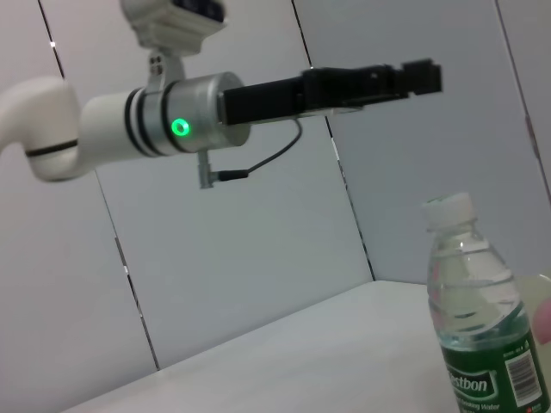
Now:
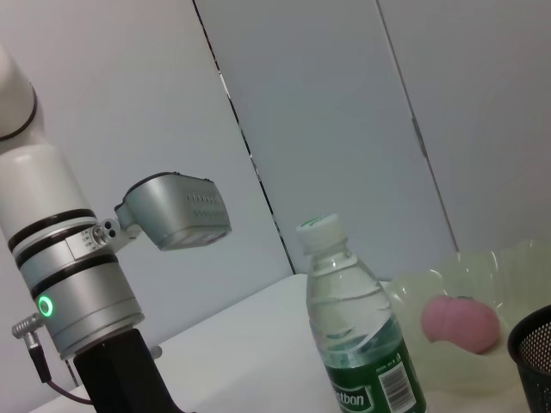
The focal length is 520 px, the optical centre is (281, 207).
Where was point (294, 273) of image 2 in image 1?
[374, 279]
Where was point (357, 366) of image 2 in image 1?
[482, 350]
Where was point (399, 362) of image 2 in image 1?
[527, 350]
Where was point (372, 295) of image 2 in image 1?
[503, 282]
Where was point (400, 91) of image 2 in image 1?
[513, 90]
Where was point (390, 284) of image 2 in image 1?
hidden
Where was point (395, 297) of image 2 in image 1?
hidden
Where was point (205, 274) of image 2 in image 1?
[287, 272]
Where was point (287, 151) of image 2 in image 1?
[379, 154]
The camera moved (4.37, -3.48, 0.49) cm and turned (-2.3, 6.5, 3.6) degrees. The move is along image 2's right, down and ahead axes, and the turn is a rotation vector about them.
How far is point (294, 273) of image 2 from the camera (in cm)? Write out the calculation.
In image 1: (374, 279)
Lens distortion: small
With the camera's turn undone = (374, 279) rotated by (2.3, -6.5, -3.6) degrees = (317, 253)
Shift in x = 317 - 294 = 23 px
Pixels from centre = 317 - 281 = 36 px
Depth = (focal length * move right - pixels from centre * move ahead) / shift = (520 * 4.37 - 36 * 0.49) / 23 = (2272.4 - 17.64) / 23 = 2254.76 / 23 = 98.0 cm
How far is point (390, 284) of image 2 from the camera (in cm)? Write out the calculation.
In image 1: hidden, so can't triangulate
Depth by eye: about 56.5 cm
